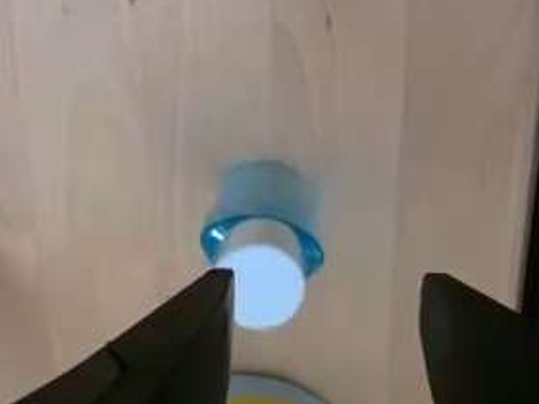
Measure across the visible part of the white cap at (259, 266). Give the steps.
Actual size: about 2.7 cm
Endpoints: (252, 219), (270, 327)
Apparent size = sqrt((270 - 252)^2 + (327 - 219)^2) = 109 px
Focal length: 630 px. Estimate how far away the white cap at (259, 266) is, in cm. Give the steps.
Depth = focal length * actual size / apparent size = 630 * 2.7 / 109 = 15.6 cm
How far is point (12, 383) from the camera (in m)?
0.265
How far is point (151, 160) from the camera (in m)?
0.236
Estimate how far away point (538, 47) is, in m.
0.221
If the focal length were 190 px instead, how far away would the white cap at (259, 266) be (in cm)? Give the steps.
Depth = focal length * actual size / apparent size = 190 * 2.7 / 109 = 4.7 cm
